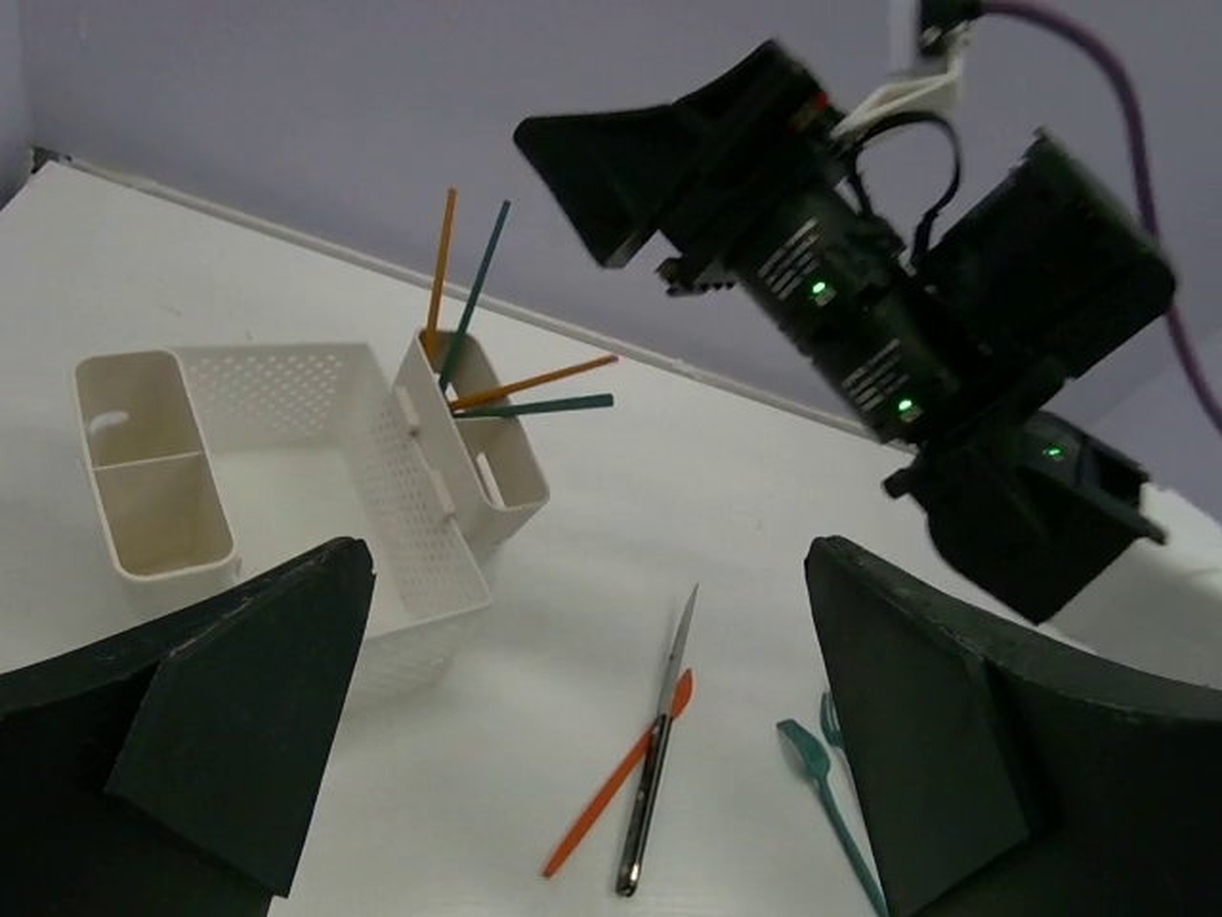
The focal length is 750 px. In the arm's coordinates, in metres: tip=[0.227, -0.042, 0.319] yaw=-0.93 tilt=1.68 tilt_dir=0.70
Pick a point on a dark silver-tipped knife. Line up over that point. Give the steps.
Dark silver-tipped knife: pixel (652, 772)
Spot straight below the gripper: below the picture
Gap right in the picture ~ 0.181 m
Gap up in the picture ~ 0.113 m
Picture right, in the arm's axes = (cos(yaw), sin(yaw)) = (cos(-0.93), sin(-0.93)) = (0.598, -0.802)
Picture up, in the arm's axes = (-sin(yaw), cos(yaw)) = (0.802, 0.598)
Move = gap right * picture right + gap up * picture up = 0.181 * (0.598, -0.802) + 0.113 * (0.802, 0.598) = (0.199, -0.078) m
New position = tip + move = (0.227, -0.042) + (0.199, -0.078) = (0.426, -0.120) m
Length of the move = sqrt(0.199**2 + (-0.078)**2) = 0.214 m
Already lined up (within 0.02 m)? 0.214 >= 0.02, so no
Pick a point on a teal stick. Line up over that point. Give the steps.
Teal stick: pixel (455, 339)
Spot straight below the gripper: below the picture
Gap right in the picture ~ -0.022 m
Gap up in the picture ~ 0.275 m
Picture right, in the arm's axes = (cos(yaw), sin(yaw)) = (cos(-0.93), sin(-0.93)) = (0.598, -0.802)
Picture up, in the arm's axes = (-sin(yaw), cos(yaw)) = (0.802, 0.598)
Move = gap right * picture right + gap up * picture up = -0.022 * (0.598, -0.802) + 0.275 * (0.802, 0.598) = (0.207, 0.182) m
New position = tip + move = (0.227, -0.042) + (0.207, 0.182) = (0.434, 0.140) m
Length of the move = sqrt(0.207**2 + 0.182**2) = 0.276 m
Already lined up (within 0.02 m)? 0.276 >= 0.02, so no
